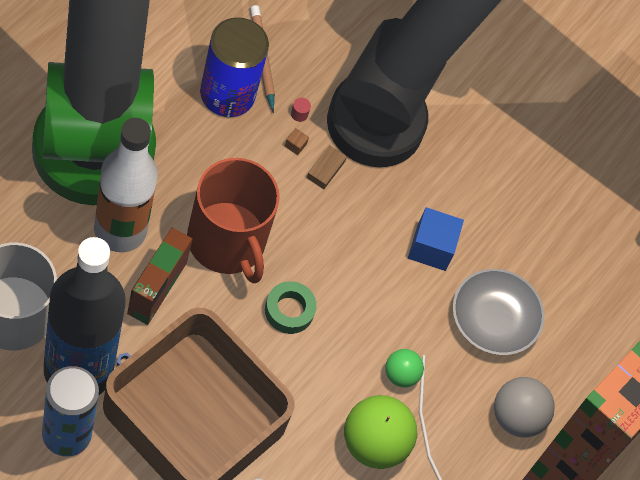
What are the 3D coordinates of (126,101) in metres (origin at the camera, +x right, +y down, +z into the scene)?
(-0.208, -0.149, 2.114)

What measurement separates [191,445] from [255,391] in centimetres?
9.6

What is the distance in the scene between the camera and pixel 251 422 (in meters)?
2.142

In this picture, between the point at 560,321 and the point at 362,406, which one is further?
the point at 560,321

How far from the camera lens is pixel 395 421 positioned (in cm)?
209.5

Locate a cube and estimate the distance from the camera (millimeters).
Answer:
(296, 141), 2283 millimeters

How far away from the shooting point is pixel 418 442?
216.7 centimetres

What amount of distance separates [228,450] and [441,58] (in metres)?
0.480

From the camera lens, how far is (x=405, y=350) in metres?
2.171

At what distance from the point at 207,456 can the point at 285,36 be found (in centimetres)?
54.4

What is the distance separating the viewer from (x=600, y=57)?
2425 mm

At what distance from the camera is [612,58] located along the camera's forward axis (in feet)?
7.963

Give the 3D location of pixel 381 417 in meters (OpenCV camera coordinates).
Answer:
(0.065, 0.189, 2.094)

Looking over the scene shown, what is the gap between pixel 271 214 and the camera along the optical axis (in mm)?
2136

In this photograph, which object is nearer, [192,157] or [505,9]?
[192,157]

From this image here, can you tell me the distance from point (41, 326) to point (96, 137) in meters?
0.213

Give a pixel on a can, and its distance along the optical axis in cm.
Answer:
(234, 67), 219.9 cm

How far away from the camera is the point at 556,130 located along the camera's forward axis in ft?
7.773
